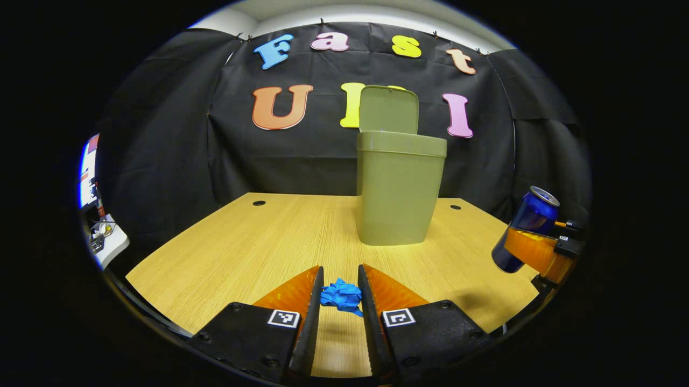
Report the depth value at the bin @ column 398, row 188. Approximately 32.6 cm.
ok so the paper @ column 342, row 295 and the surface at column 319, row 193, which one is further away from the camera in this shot The surface at column 319, row 193.
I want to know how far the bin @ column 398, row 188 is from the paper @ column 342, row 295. Approximately 26.4 cm.
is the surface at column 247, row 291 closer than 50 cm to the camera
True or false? True.
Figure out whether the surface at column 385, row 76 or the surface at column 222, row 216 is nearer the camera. The surface at column 222, row 216.
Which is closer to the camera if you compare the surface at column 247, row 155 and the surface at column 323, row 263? The surface at column 323, row 263.
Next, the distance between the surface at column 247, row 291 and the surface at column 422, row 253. Approximately 36.2 cm.
